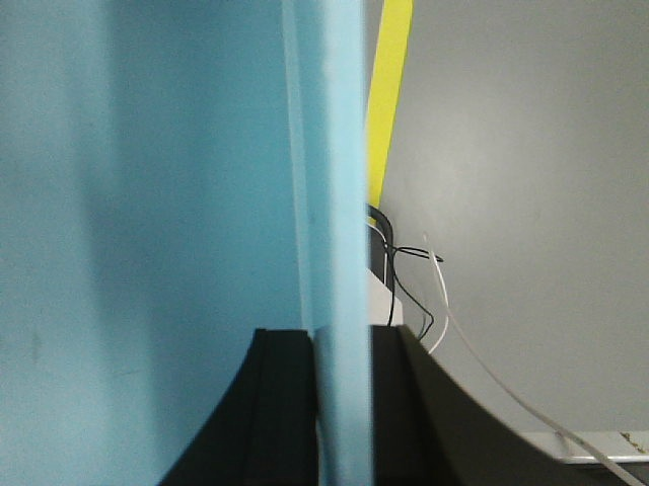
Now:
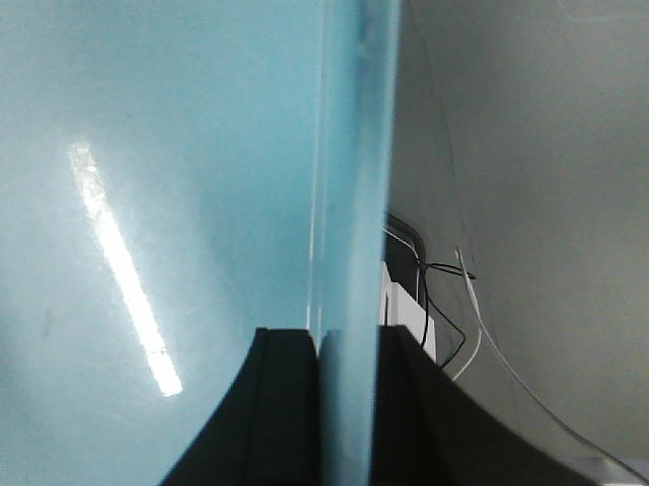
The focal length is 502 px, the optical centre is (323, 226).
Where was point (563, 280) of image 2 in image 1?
[526, 262]
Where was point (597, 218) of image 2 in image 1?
[559, 201]
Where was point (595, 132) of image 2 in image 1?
[558, 117]
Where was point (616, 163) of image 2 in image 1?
[577, 148]
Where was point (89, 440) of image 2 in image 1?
[35, 423]
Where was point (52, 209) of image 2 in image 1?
out of view
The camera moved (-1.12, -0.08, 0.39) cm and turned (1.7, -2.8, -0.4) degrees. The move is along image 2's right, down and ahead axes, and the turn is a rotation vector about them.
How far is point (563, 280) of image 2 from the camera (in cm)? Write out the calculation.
Same point in image 1: (526, 262)
Lens distortion: small
Corrected for the turn = (526, 262) rotated by (-1.7, 2.8, 0.4) degrees = (555, 279)
Disparity in x = 555 - 563 = -8 px, too small to triangulate
Depth by eye ≈ 97.8 cm
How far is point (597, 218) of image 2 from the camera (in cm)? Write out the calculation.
Same point in image 1: (559, 201)
Lens distortion: small
Corrected for the turn = (559, 201) rotated by (-1.7, 2.8, 0.4) degrees = (590, 217)
Disparity in x = 590 - 597 = -7 px, too small to triangulate
Depth by eye ≈ 98.7 cm
